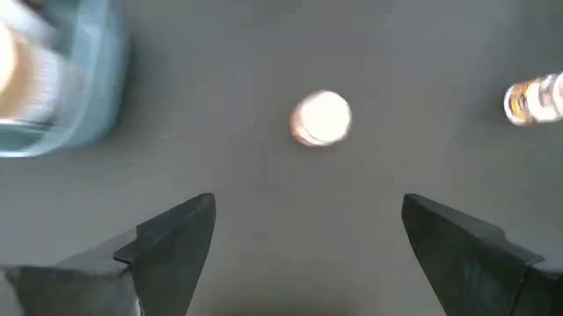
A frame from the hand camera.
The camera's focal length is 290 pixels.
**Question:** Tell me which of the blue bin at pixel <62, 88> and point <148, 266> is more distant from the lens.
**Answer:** The blue bin at pixel <62, 88>.

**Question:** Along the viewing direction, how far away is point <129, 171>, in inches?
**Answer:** 9.9 in.

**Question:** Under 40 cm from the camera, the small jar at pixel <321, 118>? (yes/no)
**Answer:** Yes.

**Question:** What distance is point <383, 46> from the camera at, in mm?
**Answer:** 289 mm.

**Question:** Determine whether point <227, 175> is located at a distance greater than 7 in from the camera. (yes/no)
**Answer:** Yes.

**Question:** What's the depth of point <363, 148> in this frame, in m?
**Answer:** 0.282 m.

